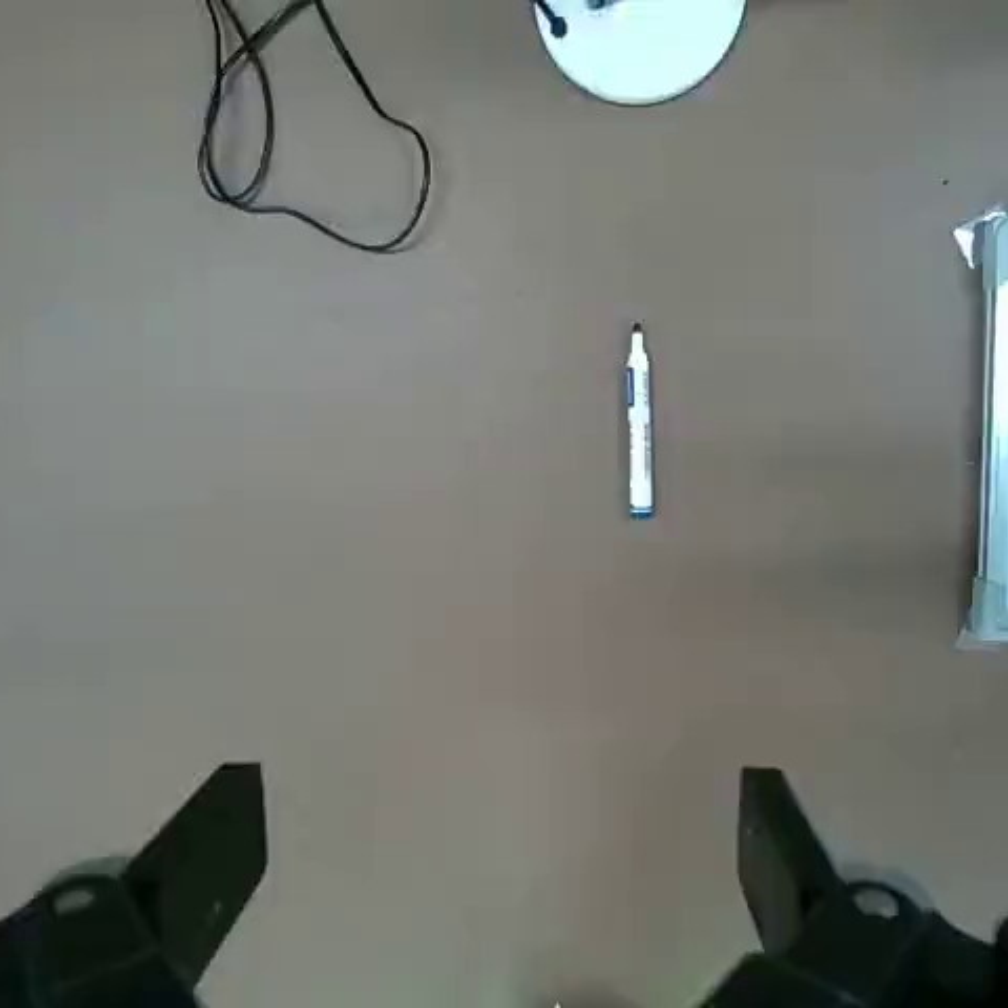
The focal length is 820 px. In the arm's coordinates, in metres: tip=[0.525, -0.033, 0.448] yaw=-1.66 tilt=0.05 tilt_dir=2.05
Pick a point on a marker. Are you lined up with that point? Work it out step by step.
Marker: pixel (639, 425)
Spot straight below the gripper: (573, 493)
Error right in the picture ≈ 0.047 m
Error up in the picture ≈ 0.049 m
Picture right, in the arm's axes = (cos(yaw), sin(yaw)) = (cos(-1.66), sin(-1.66)) = (-0.089, -0.996)
Picture up, in the arm's axes = (-sin(yaw), cos(yaw)) = (0.996, -0.089)
Move = error right * picture right + error up * picture up = 0.047 * (-0.089, -0.996) + 0.049 * (0.996, -0.089) = (0.045, -0.051) m
New position = tip + move = (0.525, -0.033) + (0.045, -0.051) = (0.570, -0.084) m
Distance to move = sqrt(0.045^2 + (-0.051)^2) = 0.068 m
Lined up (within 0.02 m)? 0.068 >= 0.02, so no
